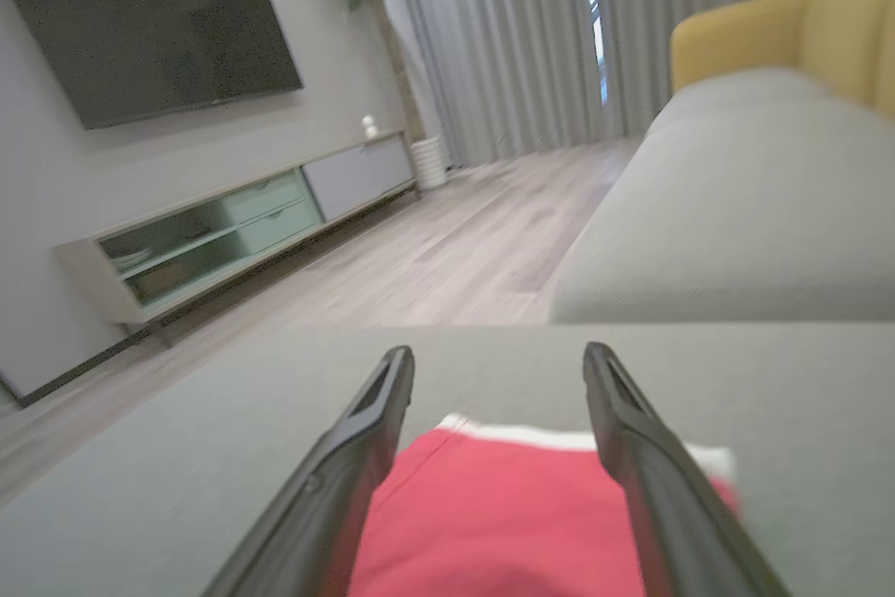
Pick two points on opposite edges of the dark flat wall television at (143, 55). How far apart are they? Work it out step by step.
Real size ≈ 114.6 cm
Edge pixels: (43, 55), (291, 55)
Apparent size = 291 - 43 = 248 px
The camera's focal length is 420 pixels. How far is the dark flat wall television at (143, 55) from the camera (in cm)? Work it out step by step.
Distance from the camera = focal length × real size / apparent size = 420 × 114.6 / 248 = 194.1 cm
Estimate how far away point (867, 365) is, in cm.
25.3
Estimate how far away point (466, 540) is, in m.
0.168
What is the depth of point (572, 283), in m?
0.553
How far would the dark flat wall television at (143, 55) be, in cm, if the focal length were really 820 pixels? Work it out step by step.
Distance from the camera = focal length × real size / apparent size = 820 × 114.6 / 248 = 378.9 cm
